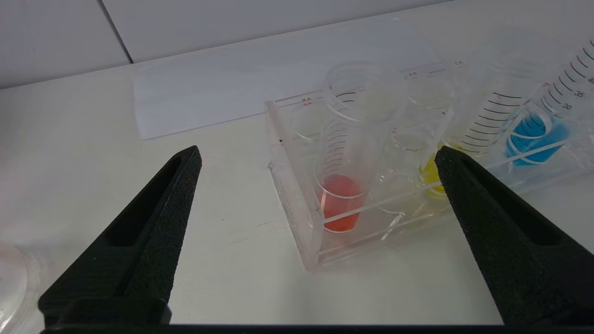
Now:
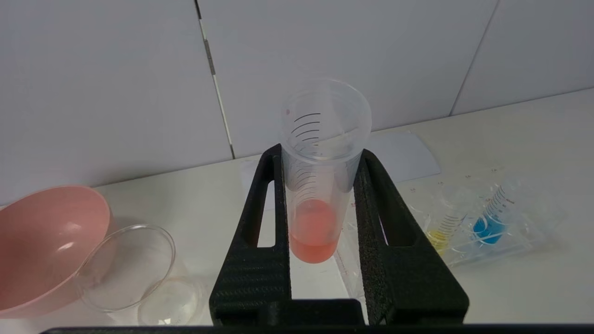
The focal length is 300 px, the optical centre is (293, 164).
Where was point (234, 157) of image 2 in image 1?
[131, 62]
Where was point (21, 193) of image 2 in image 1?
out of view
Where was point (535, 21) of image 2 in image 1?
out of view
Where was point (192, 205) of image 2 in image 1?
[50, 132]
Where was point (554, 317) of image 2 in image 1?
out of view
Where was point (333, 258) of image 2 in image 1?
[279, 201]
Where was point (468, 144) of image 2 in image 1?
[479, 33]
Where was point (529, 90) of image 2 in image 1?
out of view
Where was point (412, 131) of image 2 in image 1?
[401, 19]
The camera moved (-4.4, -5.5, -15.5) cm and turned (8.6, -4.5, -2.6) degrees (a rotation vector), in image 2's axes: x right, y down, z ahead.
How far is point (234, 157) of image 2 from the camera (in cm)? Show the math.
Match in image 1: (131, 62)
Lens distortion: small
Without the rotation = (131, 62) rotated by (-8.6, 4.5, 2.6) degrees = (169, 107)
Disparity in x = 169 - 234 = -65 px
Pixels from centre = 169 - 293 = -124 px
Depth = (focal length * move right - pixels from centre * move ahead) / disparity = (300 * (-4.4) - (-124) * (-15.5)) / (-65) = (-1320 - 1922) / (-65) = -3242 / (-65) = 49.9 cm
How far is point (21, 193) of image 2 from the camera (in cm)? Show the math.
Match in image 1: out of view, so can't triangulate
Depth by eye: about 43.2 cm
